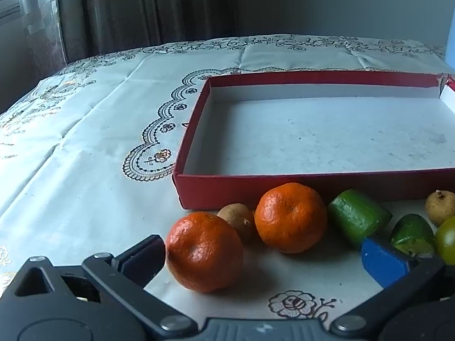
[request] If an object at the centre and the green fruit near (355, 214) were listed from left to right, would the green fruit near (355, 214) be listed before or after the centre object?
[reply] after
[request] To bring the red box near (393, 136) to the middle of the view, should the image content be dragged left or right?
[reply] left
